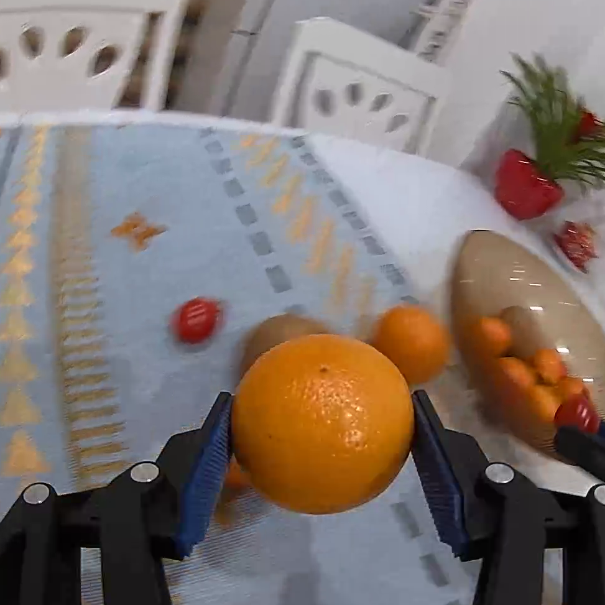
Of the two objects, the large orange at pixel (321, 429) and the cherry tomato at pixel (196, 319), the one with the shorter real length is the cherry tomato.
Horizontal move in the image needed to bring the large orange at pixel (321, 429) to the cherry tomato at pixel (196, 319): left.
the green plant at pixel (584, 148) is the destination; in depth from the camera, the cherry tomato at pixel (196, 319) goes farther
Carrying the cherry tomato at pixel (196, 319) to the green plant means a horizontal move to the right in the frame.
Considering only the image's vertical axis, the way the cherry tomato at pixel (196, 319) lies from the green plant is down.
